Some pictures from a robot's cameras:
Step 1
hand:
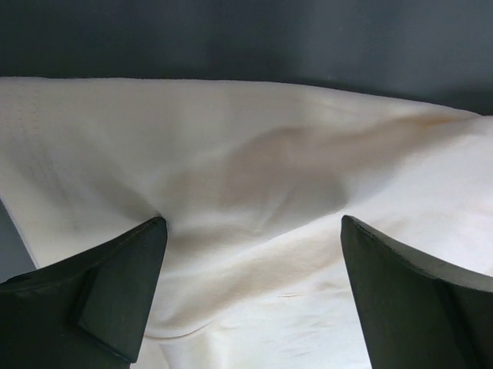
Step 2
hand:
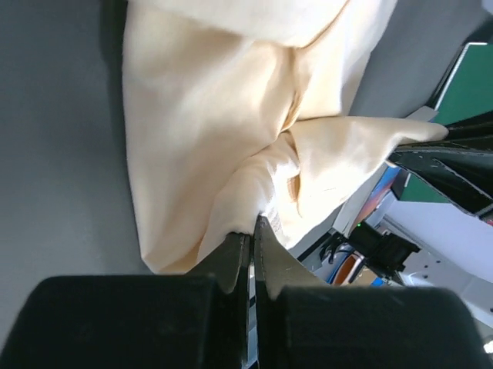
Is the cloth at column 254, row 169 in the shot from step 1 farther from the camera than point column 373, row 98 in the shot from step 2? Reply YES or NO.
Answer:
NO
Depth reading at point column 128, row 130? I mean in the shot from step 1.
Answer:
111 mm
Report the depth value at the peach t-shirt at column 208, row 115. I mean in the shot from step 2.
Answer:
146 mm
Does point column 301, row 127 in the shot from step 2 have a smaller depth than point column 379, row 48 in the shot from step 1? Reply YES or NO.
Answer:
NO
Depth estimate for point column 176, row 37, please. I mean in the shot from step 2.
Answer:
109 mm
